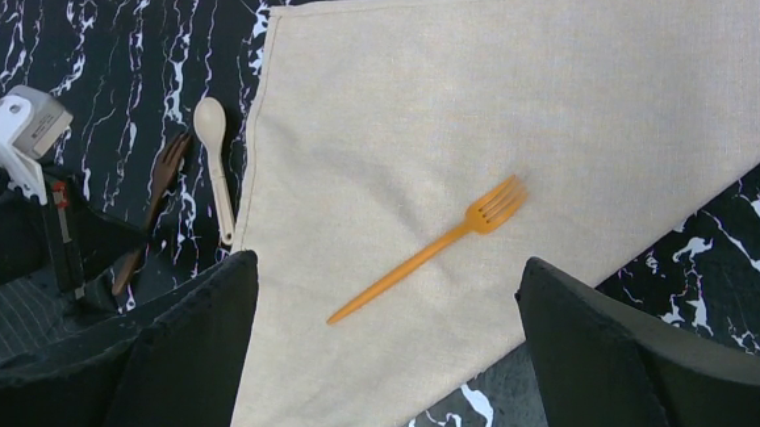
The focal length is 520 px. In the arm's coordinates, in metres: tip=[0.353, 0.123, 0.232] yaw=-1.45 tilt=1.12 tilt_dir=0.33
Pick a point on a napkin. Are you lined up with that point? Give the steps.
Napkin: at (629, 93)
Where the gripper would land, going straight down: (516, 290)
Error right in the picture ≈ 0.080 m
Error up in the picture ≈ 0.123 m
Picture right, in the arm's axes = (cos(yaw), sin(yaw)) = (cos(-1.45), sin(-1.45)) = (0.121, -0.993)
Picture up, in the arm's axes = (-sin(yaw), cos(yaw)) = (0.993, 0.121)
Move = error right × picture right + error up × picture up = 0.080 × (0.121, -0.993) + 0.123 × (0.993, 0.121) = (0.132, -0.065) m
Target = tip + move = (0.353, 0.123) + (0.132, -0.065) = (0.485, 0.058) m
Length of the move = √(0.132² + (-0.065)²) = 0.147 m
Lined up (within 0.02 m)? 0.147 ≥ 0.02, so no
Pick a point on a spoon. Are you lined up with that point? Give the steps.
Spoon: at (208, 120)
Where the gripper would land, going straight down: (516, 290)
Error right in the picture ≈ -0.264 m
Error up in the picture ≈ 0.158 m
Picture right, in the arm's axes = (cos(yaw), sin(yaw)) = (cos(-1.45), sin(-1.45)) = (0.121, -0.993)
Picture up, in the arm's axes = (-sin(yaw), cos(yaw)) = (0.993, 0.121)
Move = error right × picture right + error up × picture up = -0.264 × (0.121, -0.993) + 0.158 × (0.993, 0.121) = (0.125, 0.281) m
Target = tip + move = (0.353, 0.123) + (0.125, 0.281) = (0.478, 0.404) m
Length of the move = √(0.125² + 0.281²) = 0.308 m
Lined up (within 0.02 m)? 0.308 ≥ 0.02, so no
